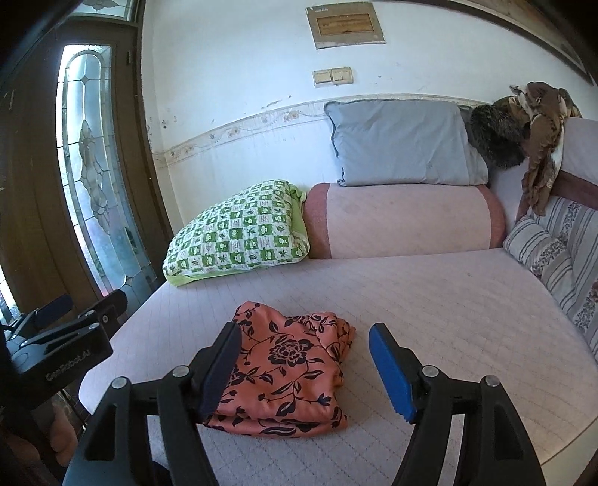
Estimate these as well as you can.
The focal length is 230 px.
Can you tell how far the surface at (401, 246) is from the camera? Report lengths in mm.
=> about 725 mm
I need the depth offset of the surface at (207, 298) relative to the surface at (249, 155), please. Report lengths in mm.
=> about -355 mm
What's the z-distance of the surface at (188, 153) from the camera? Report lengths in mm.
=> about 1050 mm
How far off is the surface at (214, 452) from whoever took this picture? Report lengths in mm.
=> about 240 mm
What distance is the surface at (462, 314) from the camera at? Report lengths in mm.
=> about 421 mm
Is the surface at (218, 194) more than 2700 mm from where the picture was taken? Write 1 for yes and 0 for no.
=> 0
